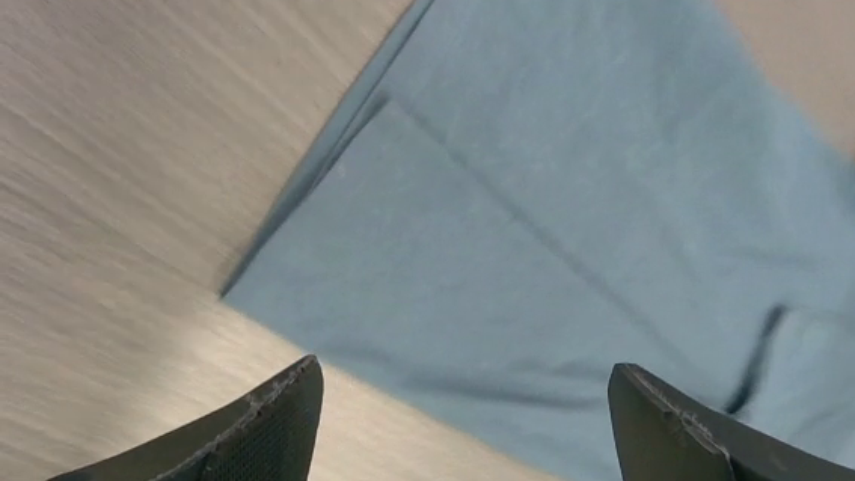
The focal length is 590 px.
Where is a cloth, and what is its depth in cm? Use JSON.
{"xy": [564, 184], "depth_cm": 38.4}
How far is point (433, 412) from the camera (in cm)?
37.7
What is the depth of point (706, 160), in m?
0.430
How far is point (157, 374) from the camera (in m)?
0.304
